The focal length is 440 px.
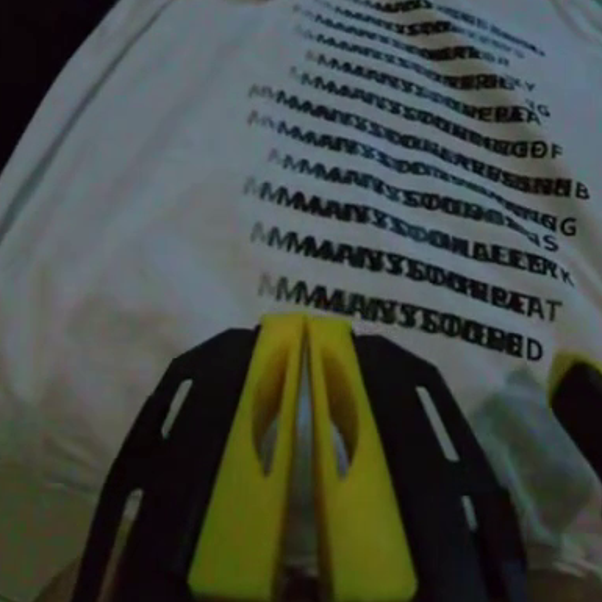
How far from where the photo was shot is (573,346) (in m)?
0.322

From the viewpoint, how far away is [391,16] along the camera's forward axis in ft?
1.542

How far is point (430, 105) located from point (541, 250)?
0.606 ft

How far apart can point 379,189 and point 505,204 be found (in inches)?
5.18

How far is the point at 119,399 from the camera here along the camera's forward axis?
272mm

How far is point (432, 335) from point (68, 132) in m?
0.336

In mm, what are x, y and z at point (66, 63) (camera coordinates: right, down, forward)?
(-215, -224, 345)

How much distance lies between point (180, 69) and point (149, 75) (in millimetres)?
30

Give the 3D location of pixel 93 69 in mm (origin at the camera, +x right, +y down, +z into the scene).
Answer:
(-188, -214, 349)

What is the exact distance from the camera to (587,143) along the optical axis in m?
0.439

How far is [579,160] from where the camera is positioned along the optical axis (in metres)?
0.421

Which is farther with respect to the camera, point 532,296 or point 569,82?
point 569,82

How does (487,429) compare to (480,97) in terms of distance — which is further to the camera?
(480,97)

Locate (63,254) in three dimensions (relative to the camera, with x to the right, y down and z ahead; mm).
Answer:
(-171, -37, 292)

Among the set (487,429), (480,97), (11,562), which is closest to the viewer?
(487,429)

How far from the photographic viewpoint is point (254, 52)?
40.0cm

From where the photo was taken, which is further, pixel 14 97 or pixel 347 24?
pixel 347 24

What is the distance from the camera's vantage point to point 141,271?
0.967 ft

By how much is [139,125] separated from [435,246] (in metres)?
0.262

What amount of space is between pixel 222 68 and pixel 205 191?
0.148 meters

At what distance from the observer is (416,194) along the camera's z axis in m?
0.363

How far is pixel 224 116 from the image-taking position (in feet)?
1.180

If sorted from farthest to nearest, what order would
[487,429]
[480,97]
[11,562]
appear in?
[11,562] > [480,97] > [487,429]
